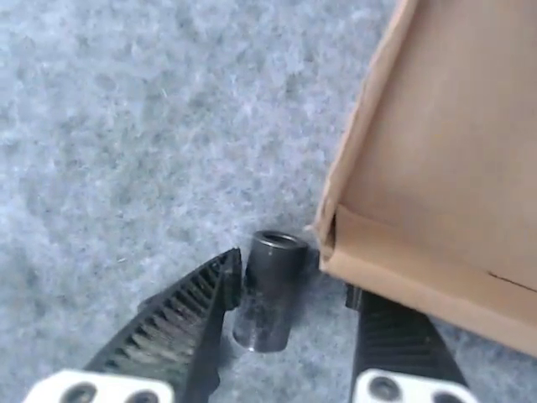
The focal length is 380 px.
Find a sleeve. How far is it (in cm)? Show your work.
Position in the image: (270, 290)
Opposite edges: (260, 351), (286, 233)
Span in pixels = sqrt((286 - 260)^2 + (351 - 233)^2) = 121 px
Actual span: about 3.8 cm
Distance = focal length * actual span / span in pixels = 380 * 3.8 / 121 = 11.9 cm
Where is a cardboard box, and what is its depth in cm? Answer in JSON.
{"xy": [436, 169], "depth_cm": 12.0}
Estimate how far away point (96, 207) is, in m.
0.14
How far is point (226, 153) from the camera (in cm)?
13.0
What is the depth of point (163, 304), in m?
0.10
